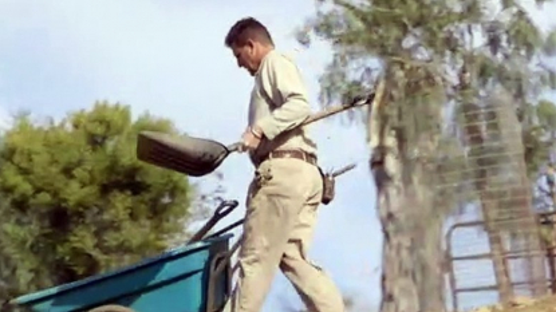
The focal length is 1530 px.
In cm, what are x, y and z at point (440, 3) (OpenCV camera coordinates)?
(223, -210, 2126)

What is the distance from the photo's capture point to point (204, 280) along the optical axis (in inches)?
326

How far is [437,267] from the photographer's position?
41.6ft

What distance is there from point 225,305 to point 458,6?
1376cm

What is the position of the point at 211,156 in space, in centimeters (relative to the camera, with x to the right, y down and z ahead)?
(-36, 0, 822)

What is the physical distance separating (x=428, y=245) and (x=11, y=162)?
8.79 m

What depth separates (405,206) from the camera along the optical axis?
17.2 metres

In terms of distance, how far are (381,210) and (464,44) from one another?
4295mm

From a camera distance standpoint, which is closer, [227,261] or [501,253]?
[227,261]

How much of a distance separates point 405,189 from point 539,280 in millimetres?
5948

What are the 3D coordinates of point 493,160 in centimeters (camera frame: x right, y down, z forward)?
(194, 4, 1387)

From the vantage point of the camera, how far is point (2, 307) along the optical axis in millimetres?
21920

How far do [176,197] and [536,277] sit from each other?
966 cm

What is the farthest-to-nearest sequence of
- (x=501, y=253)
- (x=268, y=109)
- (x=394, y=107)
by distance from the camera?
(x=394, y=107)
(x=501, y=253)
(x=268, y=109)

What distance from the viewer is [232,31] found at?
8.50 meters

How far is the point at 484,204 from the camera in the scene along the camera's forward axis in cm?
1294

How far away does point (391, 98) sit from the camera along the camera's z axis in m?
20.0

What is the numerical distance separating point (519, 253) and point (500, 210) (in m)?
0.83

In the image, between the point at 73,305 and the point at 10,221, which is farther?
the point at 10,221

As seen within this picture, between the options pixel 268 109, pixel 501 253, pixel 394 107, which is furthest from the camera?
pixel 394 107

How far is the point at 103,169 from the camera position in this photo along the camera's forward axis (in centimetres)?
2120

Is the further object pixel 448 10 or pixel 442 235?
pixel 448 10

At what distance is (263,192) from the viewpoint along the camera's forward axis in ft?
26.5
